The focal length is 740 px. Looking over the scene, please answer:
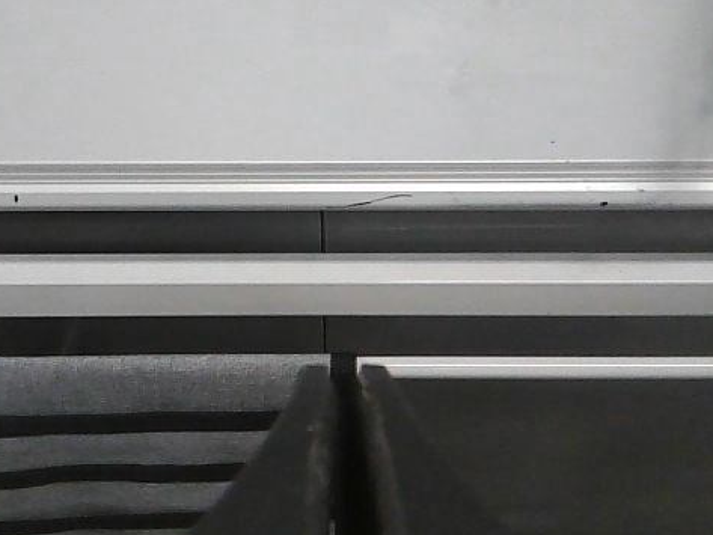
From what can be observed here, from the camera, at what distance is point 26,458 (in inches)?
14.58

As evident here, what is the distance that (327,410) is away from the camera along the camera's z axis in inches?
3.83

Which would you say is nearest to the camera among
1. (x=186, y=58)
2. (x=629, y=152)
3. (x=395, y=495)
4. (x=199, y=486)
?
(x=395, y=495)

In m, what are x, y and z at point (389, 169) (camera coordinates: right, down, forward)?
(0.013, -0.037, 0.277)

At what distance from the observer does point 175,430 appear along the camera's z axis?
0.36 metres

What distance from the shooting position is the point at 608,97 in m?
0.26

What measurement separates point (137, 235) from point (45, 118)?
0.200ft

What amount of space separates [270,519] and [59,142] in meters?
0.23

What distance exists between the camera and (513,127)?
26.7cm

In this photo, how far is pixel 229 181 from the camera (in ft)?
0.92

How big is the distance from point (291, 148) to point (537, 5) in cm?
9.9

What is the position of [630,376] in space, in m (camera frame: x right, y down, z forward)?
(0.125, 0.049, 0.350)

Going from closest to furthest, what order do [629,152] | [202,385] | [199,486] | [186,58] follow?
[186,58] < [629,152] < [202,385] < [199,486]

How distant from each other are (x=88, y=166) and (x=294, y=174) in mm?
78

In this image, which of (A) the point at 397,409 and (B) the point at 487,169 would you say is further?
(B) the point at 487,169

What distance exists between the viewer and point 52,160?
27.5 centimetres

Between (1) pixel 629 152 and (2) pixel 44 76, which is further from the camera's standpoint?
(1) pixel 629 152

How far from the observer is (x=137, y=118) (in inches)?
10.37

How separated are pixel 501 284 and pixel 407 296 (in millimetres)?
38

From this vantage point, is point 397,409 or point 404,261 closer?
point 397,409

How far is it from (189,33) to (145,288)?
0.11m

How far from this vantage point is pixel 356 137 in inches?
10.59

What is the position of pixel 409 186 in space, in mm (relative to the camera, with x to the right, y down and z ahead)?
(20, -31, 278)
